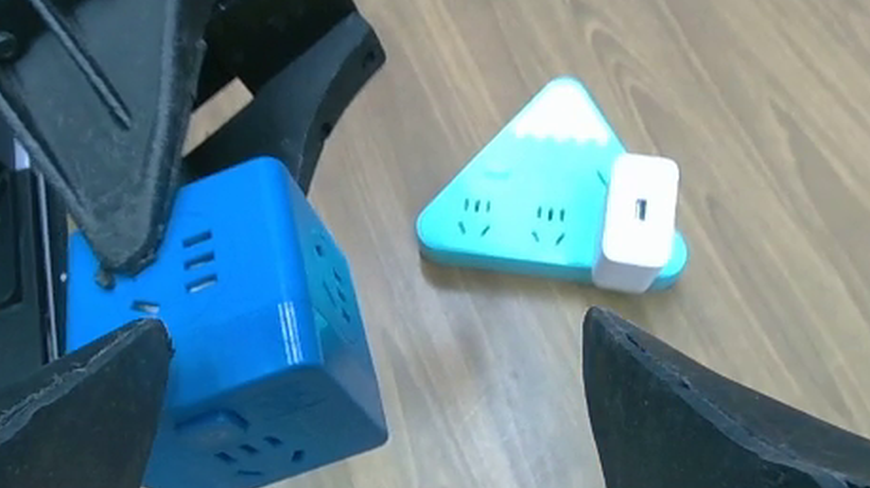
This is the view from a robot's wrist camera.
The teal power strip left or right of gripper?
right
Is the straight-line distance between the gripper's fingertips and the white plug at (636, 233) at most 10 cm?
No
